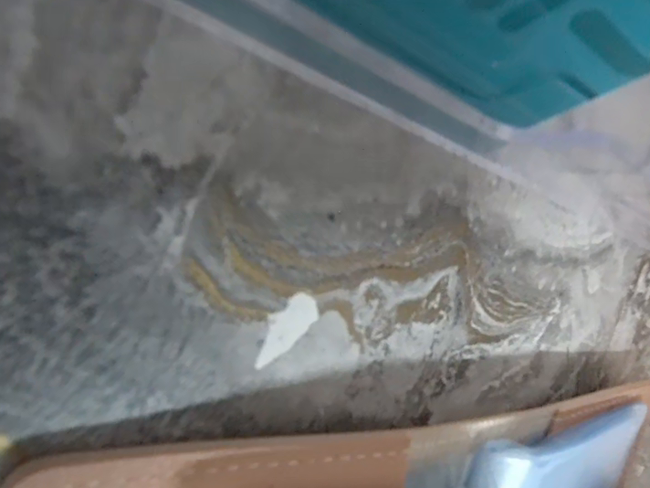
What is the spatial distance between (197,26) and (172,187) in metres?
0.018

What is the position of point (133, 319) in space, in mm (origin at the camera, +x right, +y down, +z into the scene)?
(-23, 10, 85)

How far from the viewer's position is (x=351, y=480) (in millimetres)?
102

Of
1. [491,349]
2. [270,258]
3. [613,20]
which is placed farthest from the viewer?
[491,349]

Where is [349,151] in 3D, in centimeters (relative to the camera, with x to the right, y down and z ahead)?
(0.5, -1.2, 9.5)

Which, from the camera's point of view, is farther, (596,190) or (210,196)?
(596,190)

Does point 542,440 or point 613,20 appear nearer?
point 613,20

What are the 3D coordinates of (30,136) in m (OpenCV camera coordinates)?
(-0.030, -0.010, 0.075)

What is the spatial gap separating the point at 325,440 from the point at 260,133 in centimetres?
4.6

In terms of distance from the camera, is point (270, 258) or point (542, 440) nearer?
point (270, 258)

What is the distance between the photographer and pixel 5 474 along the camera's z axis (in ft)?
0.269

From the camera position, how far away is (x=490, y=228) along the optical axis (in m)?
0.116

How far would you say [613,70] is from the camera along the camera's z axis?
8.2cm

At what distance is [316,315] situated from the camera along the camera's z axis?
3.92 inches

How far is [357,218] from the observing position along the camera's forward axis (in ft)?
0.326

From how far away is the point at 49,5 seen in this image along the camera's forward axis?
73 millimetres

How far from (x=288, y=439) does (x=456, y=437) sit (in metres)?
0.036

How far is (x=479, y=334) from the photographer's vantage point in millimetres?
122

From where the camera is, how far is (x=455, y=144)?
0.106 m

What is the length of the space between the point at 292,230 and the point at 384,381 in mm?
34

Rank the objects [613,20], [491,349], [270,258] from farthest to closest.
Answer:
[491,349], [270,258], [613,20]

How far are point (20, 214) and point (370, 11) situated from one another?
44mm
